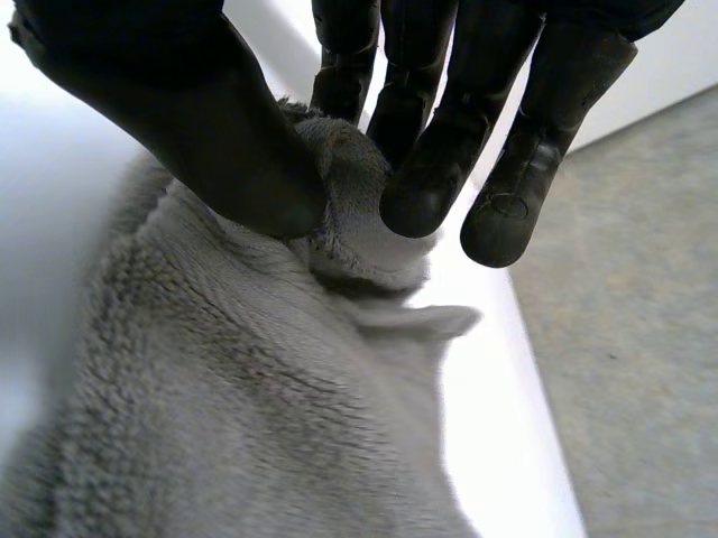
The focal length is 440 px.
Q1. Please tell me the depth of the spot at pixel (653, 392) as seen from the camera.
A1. ~0.552 m

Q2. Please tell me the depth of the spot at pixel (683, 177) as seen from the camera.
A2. ~0.648 m

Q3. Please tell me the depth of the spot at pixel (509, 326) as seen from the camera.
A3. ~0.623 m

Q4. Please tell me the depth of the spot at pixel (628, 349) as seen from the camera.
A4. ~0.590 m

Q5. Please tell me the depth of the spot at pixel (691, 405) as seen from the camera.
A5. ~0.525 m

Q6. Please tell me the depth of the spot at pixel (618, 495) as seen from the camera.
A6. ~0.527 m

